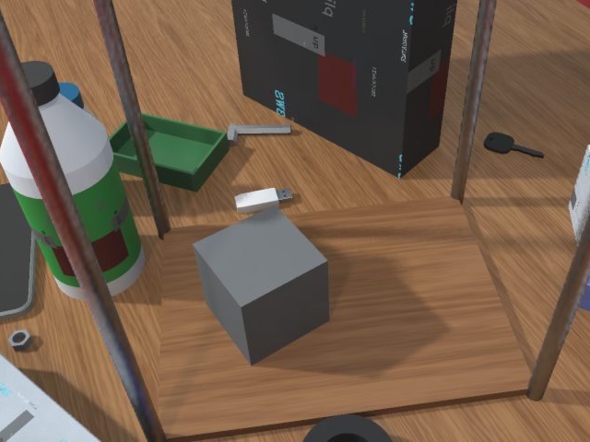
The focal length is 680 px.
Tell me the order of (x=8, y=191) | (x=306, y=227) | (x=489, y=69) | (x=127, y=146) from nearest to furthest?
(x=306, y=227) < (x=8, y=191) < (x=127, y=146) < (x=489, y=69)

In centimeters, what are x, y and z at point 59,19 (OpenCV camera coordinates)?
(-27.2, -23.3, 79.9)

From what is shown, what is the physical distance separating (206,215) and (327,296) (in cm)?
15.4

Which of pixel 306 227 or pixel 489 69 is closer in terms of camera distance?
pixel 306 227

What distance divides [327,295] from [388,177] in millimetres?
168

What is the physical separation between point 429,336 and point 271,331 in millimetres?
106

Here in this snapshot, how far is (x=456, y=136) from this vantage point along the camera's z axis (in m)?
0.612

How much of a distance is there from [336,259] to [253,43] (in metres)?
0.228

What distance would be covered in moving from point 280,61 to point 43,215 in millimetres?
258

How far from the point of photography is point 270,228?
1.457ft

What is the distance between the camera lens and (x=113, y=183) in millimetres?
454

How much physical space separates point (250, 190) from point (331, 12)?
0.520ft

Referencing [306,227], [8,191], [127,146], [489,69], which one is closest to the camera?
[306,227]

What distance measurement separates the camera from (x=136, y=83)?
27.47 inches

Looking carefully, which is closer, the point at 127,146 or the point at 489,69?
the point at 127,146

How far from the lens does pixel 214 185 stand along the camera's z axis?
22.90 inches

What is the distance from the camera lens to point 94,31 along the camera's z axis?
2.545 feet

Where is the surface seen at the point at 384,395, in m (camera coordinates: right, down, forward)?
(0.056, 0.109, 0.423)

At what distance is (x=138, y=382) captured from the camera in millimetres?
360

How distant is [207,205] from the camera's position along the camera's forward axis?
1.852ft

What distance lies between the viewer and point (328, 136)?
61.3 cm

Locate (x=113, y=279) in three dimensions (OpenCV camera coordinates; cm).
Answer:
(-12.9, 4.2, 49.2)
